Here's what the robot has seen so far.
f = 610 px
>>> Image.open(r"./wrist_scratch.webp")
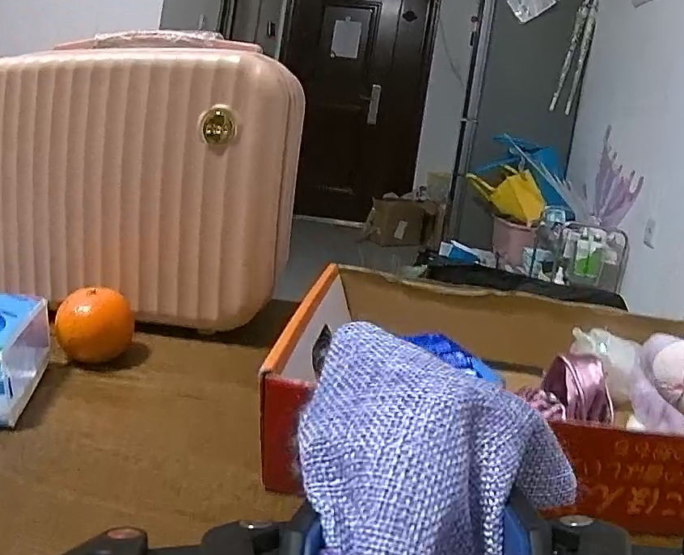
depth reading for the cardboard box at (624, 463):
280 millimetres
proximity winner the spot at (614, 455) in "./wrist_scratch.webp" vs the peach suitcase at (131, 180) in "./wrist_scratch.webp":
the spot at (614, 455) in "./wrist_scratch.webp"
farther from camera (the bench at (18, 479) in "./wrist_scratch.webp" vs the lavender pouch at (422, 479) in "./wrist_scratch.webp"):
the bench
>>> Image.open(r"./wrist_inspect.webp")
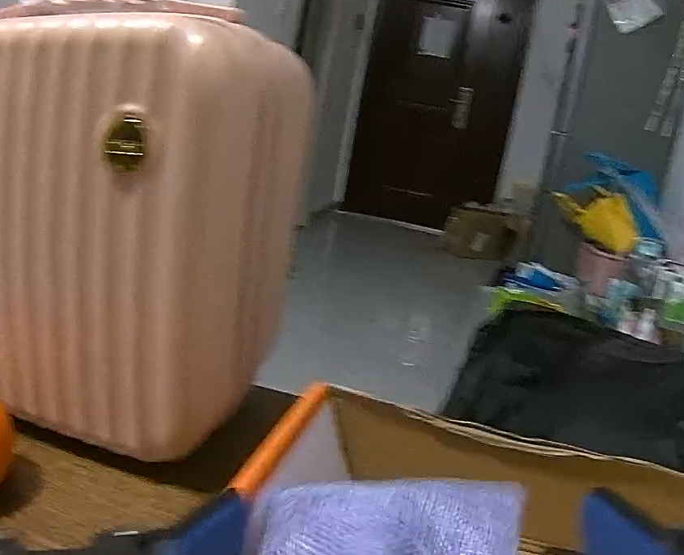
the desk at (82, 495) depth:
291 millimetres
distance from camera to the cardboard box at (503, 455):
286 millimetres
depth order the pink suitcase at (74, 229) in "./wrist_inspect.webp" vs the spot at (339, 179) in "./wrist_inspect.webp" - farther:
the spot at (339, 179) in "./wrist_inspect.webp"
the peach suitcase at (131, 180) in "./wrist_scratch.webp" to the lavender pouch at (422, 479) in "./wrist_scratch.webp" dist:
422 millimetres
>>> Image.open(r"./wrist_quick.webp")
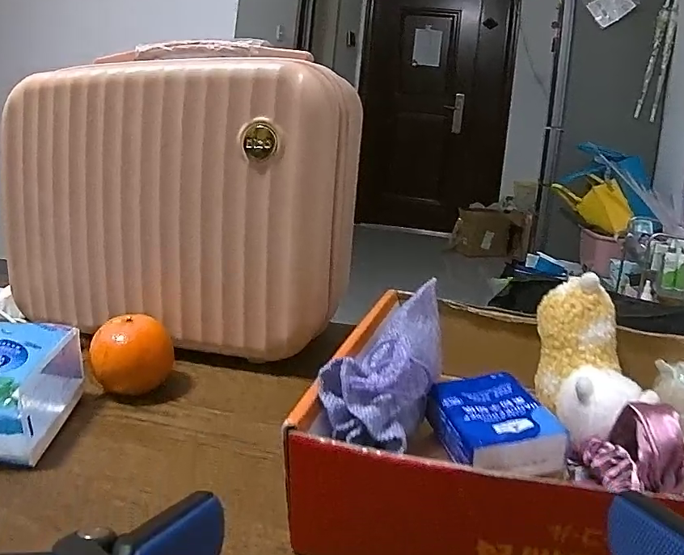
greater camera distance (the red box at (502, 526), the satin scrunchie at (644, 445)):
the satin scrunchie
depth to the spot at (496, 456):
275 millimetres
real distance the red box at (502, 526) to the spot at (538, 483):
28 millimetres
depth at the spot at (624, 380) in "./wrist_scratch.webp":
436 millimetres
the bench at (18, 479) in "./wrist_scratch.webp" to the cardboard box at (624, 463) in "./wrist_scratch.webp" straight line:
336 millimetres
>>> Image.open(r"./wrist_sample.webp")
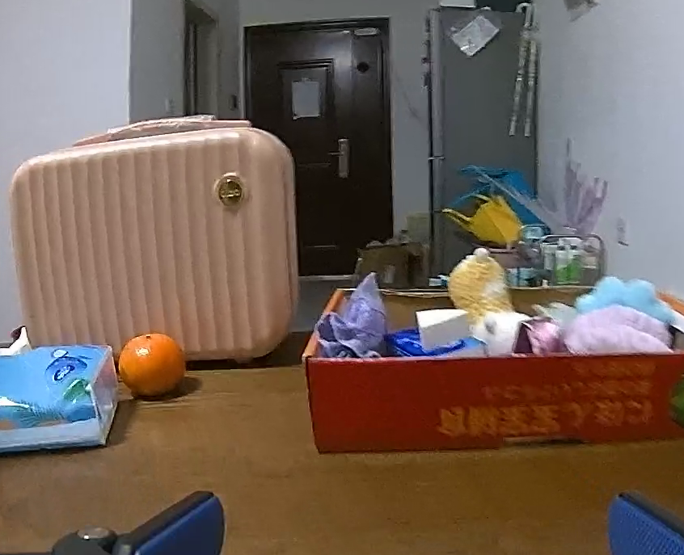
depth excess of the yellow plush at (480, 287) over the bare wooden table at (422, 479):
187 millimetres
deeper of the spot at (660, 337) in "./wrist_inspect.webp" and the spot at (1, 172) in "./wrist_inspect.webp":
the spot at (660, 337) in "./wrist_inspect.webp"
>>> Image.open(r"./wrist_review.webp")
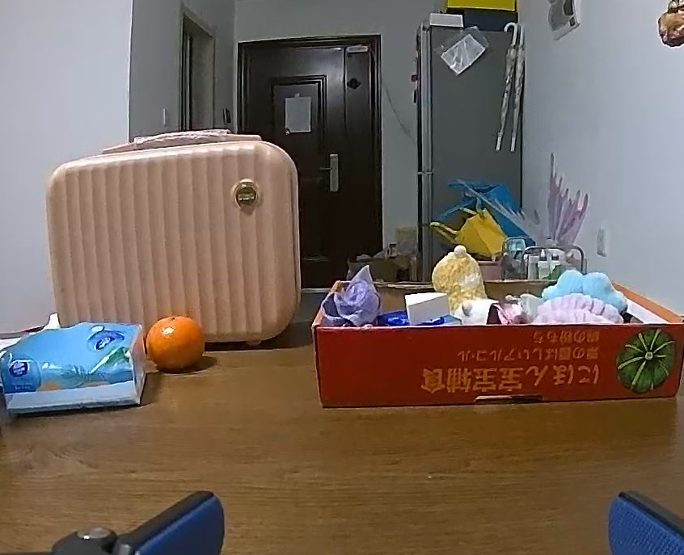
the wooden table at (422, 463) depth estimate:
400 millimetres
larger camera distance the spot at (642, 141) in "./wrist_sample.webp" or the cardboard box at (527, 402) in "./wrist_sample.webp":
the spot at (642, 141) in "./wrist_sample.webp"
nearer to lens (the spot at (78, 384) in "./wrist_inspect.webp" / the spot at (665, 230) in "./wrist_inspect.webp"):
the spot at (78, 384) in "./wrist_inspect.webp"
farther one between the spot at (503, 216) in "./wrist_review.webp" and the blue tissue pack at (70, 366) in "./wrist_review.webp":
the spot at (503, 216) in "./wrist_review.webp"
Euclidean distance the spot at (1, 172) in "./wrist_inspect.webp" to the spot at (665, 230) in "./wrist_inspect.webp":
2188 millimetres
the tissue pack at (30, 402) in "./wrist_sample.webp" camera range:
422 millimetres
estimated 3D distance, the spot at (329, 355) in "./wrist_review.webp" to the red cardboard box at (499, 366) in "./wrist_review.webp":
143 millimetres
